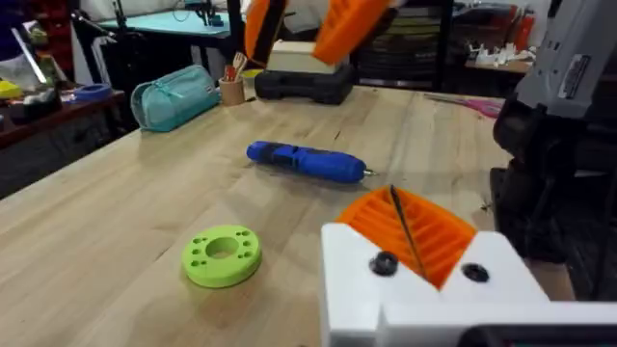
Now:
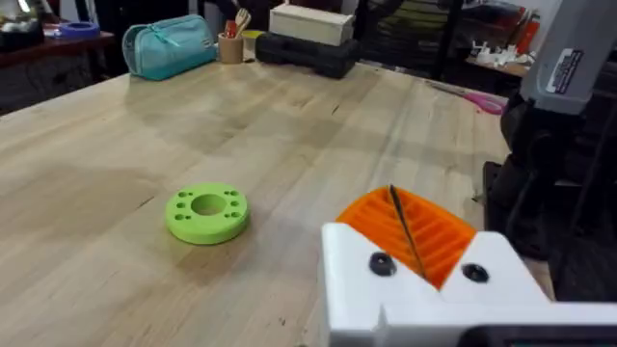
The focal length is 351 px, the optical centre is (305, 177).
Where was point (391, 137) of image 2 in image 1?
[395, 155]
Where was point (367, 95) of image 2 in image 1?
[367, 117]
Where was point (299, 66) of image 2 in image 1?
[298, 98]
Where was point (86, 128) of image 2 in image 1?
[104, 187]
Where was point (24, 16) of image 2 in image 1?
[42, 87]
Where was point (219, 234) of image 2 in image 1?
[234, 276]
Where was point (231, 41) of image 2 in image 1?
[231, 84]
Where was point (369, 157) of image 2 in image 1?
[375, 179]
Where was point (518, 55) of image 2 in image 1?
[517, 52]
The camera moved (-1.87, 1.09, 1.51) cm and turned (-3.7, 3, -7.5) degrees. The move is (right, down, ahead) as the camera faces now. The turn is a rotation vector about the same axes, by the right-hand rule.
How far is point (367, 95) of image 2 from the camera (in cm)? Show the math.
Match in image 1: (367, 117)
Lens distortion: small
With the camera's turn undone = (367, 117) rotated by (3.7, -3, 7.5) degrees = (358, 102)
Shift in x = 358 - 367 = -9 px, too small to triangulate
Depth ≈ 77.5 cm
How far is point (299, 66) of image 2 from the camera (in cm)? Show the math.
Match in image 1: (298, 98)
Lens distortion: small
With the camera's turn undone = (298, 98) rotated by (3.7, -3, 7.5) degrees = (291, 72)
Shift in x = 291 - 299 = -8 px, too small to triangulate
Depth ≈ 88.8 cm
